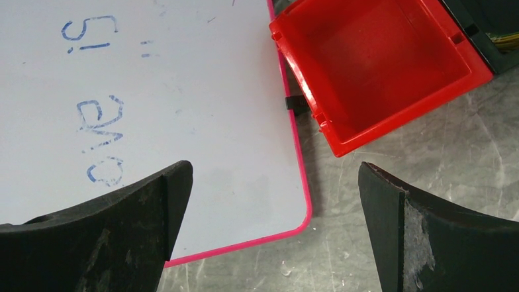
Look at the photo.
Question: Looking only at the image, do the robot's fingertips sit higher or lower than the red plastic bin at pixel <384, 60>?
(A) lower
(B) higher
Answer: (A)

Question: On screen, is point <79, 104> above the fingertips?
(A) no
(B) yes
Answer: (B)

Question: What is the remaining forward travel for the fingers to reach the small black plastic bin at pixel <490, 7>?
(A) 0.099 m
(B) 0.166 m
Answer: (B)

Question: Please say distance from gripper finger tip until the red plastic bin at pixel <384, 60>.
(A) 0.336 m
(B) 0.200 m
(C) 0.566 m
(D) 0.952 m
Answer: (B)

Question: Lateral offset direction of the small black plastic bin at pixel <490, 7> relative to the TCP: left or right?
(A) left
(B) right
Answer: (B)

